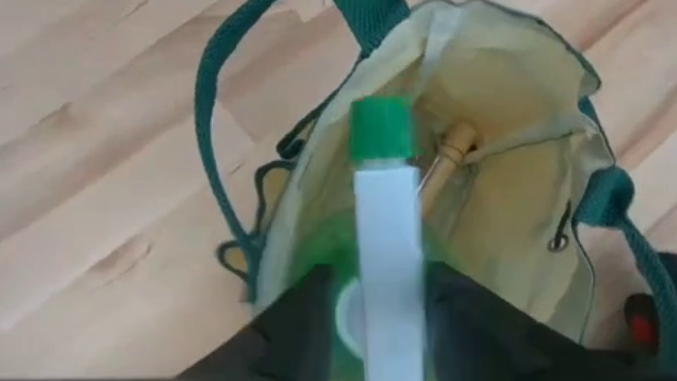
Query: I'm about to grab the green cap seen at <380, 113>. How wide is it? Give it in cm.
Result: roughly 1.3 cm
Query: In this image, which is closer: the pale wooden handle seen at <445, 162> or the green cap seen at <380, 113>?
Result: the green cap
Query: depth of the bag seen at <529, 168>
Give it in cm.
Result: roughly 25.2 cm
